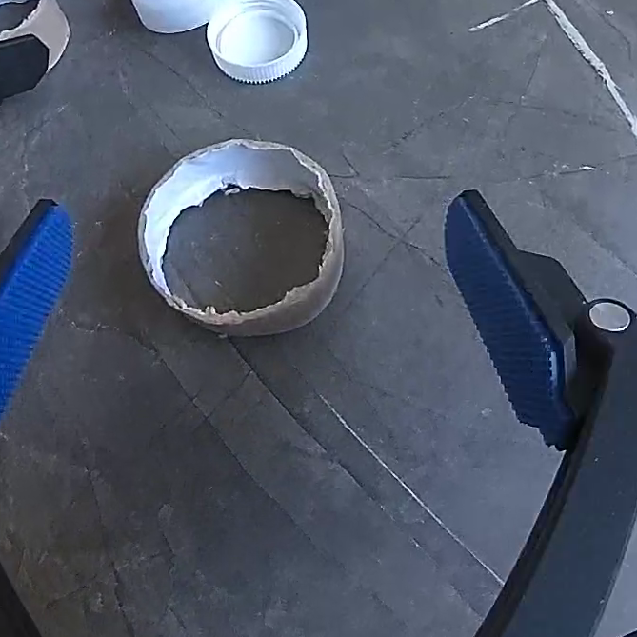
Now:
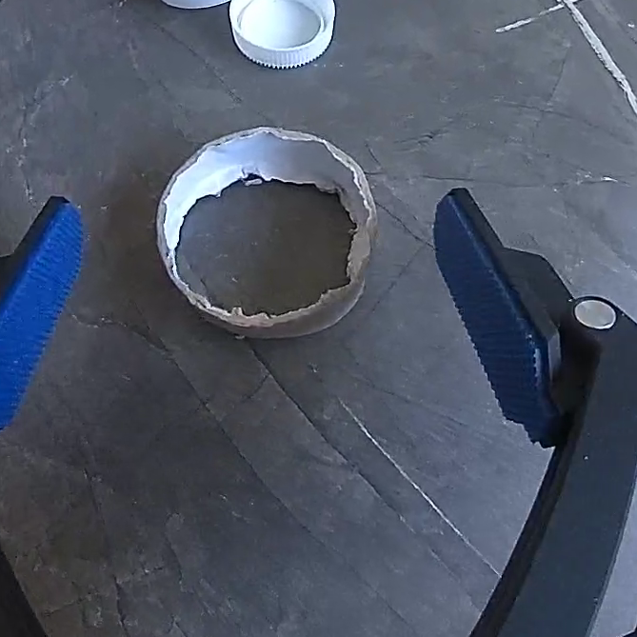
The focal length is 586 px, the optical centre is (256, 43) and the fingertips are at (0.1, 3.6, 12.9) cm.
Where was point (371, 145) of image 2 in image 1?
[346, 150]
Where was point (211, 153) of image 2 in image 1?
[189, 166]
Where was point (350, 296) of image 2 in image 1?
[323, 294]
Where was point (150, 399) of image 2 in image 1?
[144, 398]
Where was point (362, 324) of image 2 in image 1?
[339, 321]
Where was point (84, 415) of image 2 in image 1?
[83, 416]
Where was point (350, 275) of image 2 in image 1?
[320, 273]
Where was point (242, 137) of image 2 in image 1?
[215, 149]
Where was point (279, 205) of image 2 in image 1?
[259, 211]
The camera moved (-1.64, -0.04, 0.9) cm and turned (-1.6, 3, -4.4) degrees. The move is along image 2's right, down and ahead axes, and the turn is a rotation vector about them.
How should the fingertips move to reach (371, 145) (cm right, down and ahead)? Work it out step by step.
In image 1: (346, 150)
Lens distortion: small
Without the rotation = (346, 150) rotated by (1.6, -3, 4.4) degrees = (307, 138)
Parallax in x = 307 - 371 = -64 px
Pixels from centre = 307 - 256 = 51 px
Depth = (focal length * move right - pixels from centre * move ahead) / parallax = (586 * (-1.64) - 51 * 0.9) / (-64) = (-961.04 - 45.9) / (-64) = -1006.94 / (-64) = 15.7 cm
Right of the camera = (x - centre x) * depth / focal length = (371 - 256) * 15.7 / 586 = 3.1 cm
Down from the camera = (y - centre y) * depth / focal length = (145 - 43) * 15.7 / 586 = 2.7 cm
From the fingertips = (right, down, depth) - fingertips = (3.1, 2.7, 15.7) - (0.1, 3.6, 12.9) = (3.0, -0.9, 2.8) cm
Is that point where the fingertips would close? no
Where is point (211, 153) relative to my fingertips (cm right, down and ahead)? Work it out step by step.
In image 1: (189, 166)
Lens distortion: small
Without the rotation = (189, 166) rotated by (1.6, -3, 4.4) degrees = (150, 143)
Parallax in x = 150 - 211 = -61 px
Pixels from centre = 150 - 256 = -106 px
Depth = (focal length * move right - pixels from centre * move ahead) / parallax = (586 * (-1.64) - (-106) * 0.9) / (-61) = (-961.04 - (-95.4)) / (-61) = -865.64 / (-61) = 14.2 cm
Right of the camera = (x - centre x) * depth / focal length = (211 - 256) * 14.2 / 586 = -1.1 cm
Down from the camera = (y - centre y) * depth / focal length = (153 - 43) * 14.2 / 586 = 2.7 cm
From the fingertips = (right, down, depth) - fingertips = (-1.1, 2.7, 14.2) - (0.1, 3.6, 12.9) = (-1.2, -0.9, 1.3) cm
Is that point where the fingertips would close? maybe
